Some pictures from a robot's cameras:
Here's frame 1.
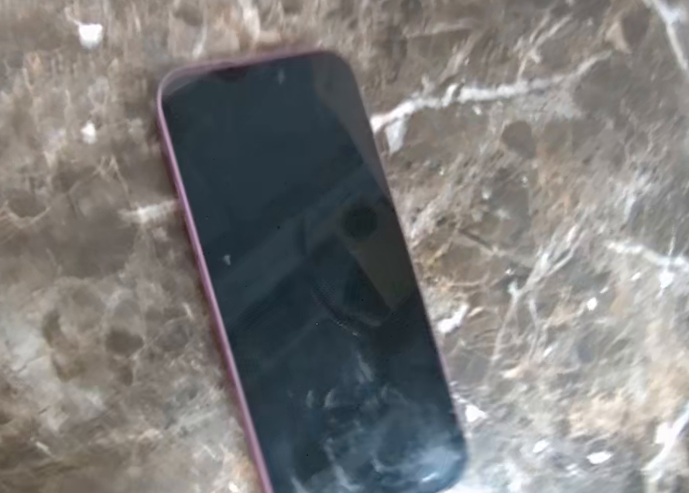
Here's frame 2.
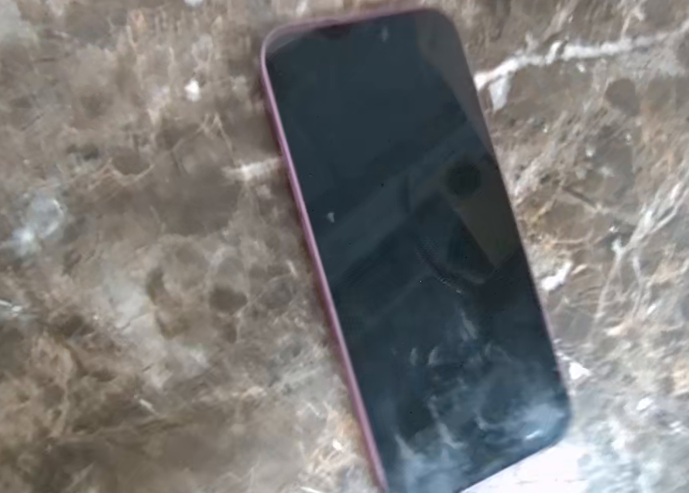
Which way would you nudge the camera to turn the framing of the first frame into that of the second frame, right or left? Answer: Left.
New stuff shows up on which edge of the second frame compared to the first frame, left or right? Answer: Left.
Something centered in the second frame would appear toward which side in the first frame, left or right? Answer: Left.
